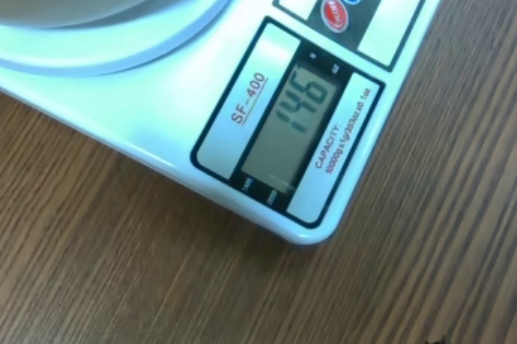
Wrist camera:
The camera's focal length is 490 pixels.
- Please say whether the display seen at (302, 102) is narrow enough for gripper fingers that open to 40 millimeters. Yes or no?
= Yes.
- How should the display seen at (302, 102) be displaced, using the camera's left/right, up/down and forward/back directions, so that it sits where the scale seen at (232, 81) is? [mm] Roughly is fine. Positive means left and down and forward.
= [+28, -7, -3]
